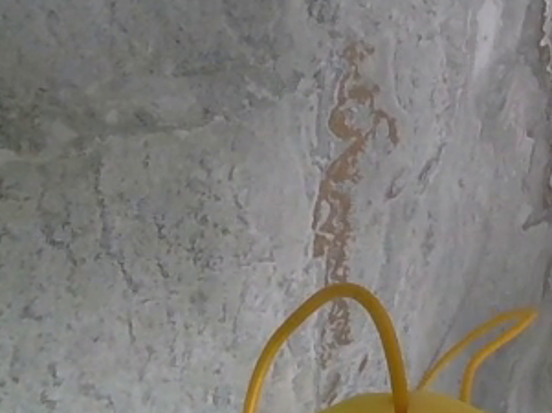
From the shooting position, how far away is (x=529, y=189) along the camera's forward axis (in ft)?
0.62

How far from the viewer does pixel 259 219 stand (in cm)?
13.2

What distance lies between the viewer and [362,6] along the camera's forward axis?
0.411 feet

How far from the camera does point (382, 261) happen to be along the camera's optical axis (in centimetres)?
16.1

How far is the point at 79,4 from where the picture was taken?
9.6 centimetres

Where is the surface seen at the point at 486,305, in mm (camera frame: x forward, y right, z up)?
(201, 60, -28)

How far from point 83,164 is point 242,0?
0.03 meters

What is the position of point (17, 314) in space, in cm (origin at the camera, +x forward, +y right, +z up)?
(11.1, -3.7, -1.5)

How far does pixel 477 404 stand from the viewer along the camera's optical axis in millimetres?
225

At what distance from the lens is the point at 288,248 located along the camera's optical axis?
14.0 cm

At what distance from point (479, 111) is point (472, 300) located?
59 millimetres

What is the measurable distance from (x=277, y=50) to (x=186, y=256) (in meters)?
0.04

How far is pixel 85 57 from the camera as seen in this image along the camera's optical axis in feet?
0.33

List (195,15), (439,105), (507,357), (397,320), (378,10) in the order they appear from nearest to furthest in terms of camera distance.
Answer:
(195,15), (378,10), (439,105), (397,320), (507,357)

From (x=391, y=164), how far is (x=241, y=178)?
0.125 ft

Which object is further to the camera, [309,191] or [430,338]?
[430,338]

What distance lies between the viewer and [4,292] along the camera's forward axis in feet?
0.36

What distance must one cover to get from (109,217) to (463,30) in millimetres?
80

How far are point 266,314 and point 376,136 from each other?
4.1cm

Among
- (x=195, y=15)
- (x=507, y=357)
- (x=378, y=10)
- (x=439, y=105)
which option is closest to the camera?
(x=195, y=15)

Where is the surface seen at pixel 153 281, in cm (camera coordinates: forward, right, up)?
(12.4, -2.0, -1.2)

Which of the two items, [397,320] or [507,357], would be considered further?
[507,357]

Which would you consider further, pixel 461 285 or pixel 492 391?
pixel 492 391
